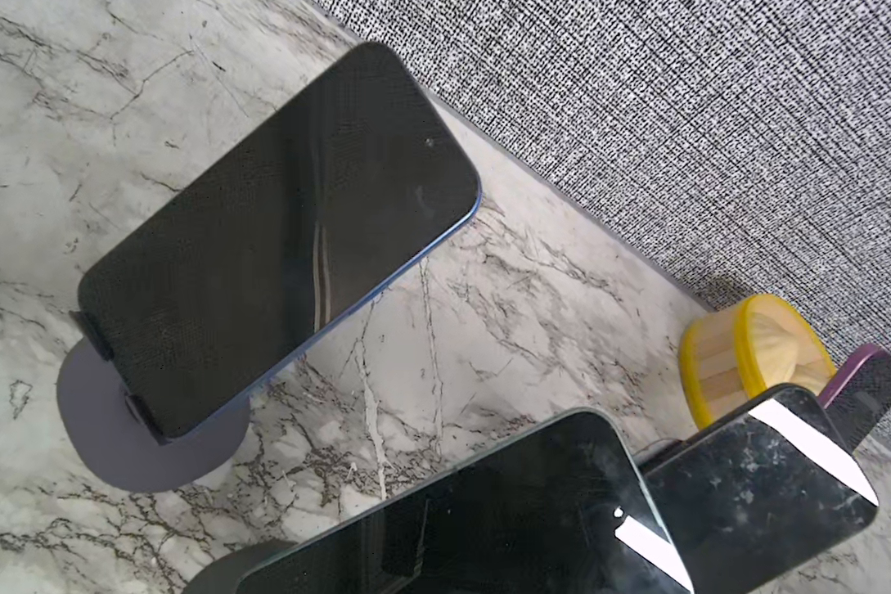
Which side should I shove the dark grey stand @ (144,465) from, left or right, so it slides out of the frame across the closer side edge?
right
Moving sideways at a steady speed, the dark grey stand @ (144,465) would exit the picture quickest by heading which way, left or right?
left
